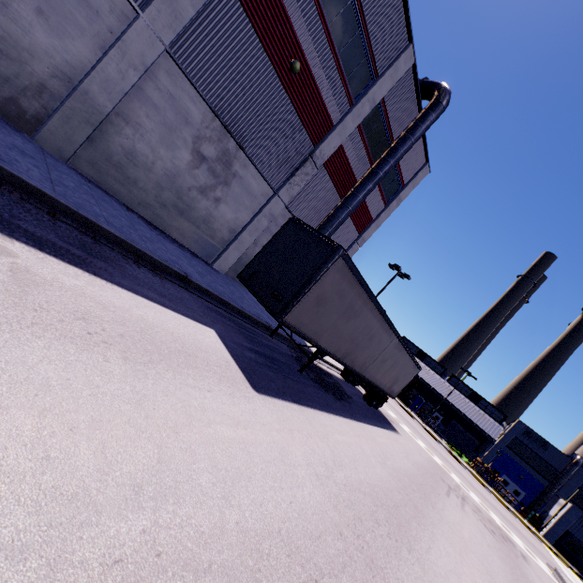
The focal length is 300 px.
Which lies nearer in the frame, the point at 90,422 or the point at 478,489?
the point at 90,422

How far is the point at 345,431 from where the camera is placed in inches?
369

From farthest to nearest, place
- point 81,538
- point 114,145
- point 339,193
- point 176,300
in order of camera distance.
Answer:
point 339,193
point 114,145
point 176,300
point 81,538

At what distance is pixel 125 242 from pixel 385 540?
28.1ft

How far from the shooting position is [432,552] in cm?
657

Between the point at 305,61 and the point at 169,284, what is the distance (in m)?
11.1

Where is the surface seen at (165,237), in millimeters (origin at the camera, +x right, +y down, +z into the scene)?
(-5092, -2180, 12039)

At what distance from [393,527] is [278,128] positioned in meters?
14.4

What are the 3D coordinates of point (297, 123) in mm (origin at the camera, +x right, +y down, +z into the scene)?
(268, -7783, 13882)

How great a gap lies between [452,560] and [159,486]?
7989 millimetres

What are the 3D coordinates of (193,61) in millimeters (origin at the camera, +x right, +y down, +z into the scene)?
(-3375, -7913, 10290)

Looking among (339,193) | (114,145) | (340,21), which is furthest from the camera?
(339,193)

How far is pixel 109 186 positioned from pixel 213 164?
4.07m

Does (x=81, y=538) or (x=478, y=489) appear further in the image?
(x=478, y=489)

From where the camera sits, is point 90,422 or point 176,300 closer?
point 90,422

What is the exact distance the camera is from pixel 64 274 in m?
4.63

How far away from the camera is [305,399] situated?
893 centimetres

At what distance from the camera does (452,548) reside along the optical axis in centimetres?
778

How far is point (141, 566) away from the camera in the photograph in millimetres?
2162

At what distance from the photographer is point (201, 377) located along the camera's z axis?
5242 mm

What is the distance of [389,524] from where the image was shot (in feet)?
19.9

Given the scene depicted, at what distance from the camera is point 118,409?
3.22 meters

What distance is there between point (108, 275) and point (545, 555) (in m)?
35.3
